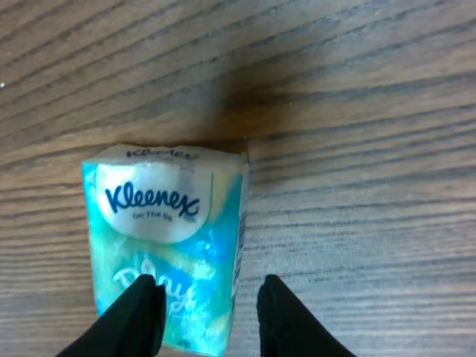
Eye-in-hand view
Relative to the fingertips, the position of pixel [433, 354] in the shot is lower.
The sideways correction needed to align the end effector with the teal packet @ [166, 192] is 0.010 metres left.
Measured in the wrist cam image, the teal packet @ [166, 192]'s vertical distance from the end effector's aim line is 0.025 metres up.
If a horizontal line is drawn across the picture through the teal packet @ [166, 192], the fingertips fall below it.
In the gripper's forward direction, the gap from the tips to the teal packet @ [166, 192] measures 0.015 metres.
